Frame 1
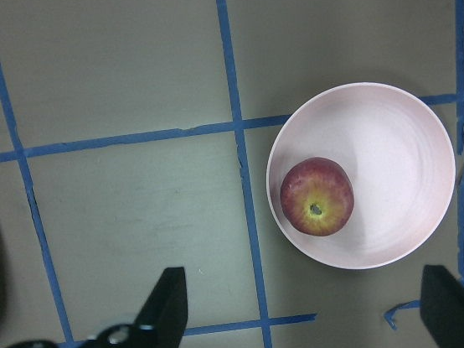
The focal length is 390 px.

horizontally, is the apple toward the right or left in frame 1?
right

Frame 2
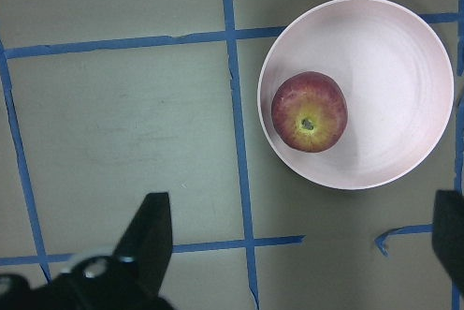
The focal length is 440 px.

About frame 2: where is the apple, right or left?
right

